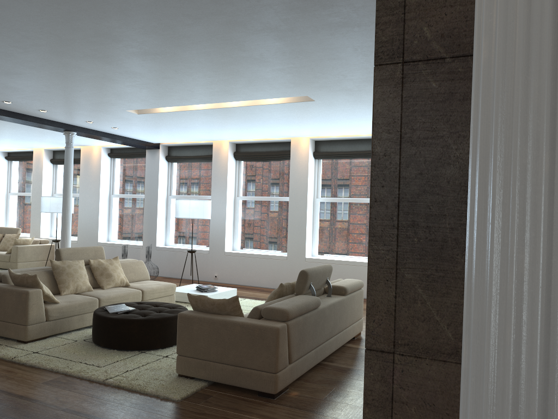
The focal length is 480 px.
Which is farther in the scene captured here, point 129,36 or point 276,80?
point 276,80

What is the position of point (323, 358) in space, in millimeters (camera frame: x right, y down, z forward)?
(445, 1488, 4843)

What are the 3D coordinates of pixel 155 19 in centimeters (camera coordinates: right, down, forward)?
(-98, -150, 382)

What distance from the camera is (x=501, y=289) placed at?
413mm

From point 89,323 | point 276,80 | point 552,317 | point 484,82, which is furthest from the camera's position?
point 89,323

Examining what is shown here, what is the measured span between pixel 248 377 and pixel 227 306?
24.4 inches

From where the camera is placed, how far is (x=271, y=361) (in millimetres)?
3885

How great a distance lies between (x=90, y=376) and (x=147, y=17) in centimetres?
304

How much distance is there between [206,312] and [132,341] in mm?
1187

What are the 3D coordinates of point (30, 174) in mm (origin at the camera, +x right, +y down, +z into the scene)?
(-6912, -961, 13428)

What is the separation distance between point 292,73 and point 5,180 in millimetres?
11655

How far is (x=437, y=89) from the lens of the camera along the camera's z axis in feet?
5.34

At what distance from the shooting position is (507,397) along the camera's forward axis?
0.40 meters

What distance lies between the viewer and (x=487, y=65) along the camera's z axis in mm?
438

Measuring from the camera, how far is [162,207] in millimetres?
11147

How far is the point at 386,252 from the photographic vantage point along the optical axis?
169cm

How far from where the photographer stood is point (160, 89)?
6.03 metres

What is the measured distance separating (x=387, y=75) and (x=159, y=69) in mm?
3961

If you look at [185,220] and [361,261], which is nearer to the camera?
[361,261]

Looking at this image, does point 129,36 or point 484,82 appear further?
point 129,36

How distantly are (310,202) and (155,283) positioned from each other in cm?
363

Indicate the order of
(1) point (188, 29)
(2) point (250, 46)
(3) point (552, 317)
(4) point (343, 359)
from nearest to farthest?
1. (3) point (552, 317)
2. (1) point (188, 29)
3. (2) point (250, 46)
4. (4) point (343, 359)

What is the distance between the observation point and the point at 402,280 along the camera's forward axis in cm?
166
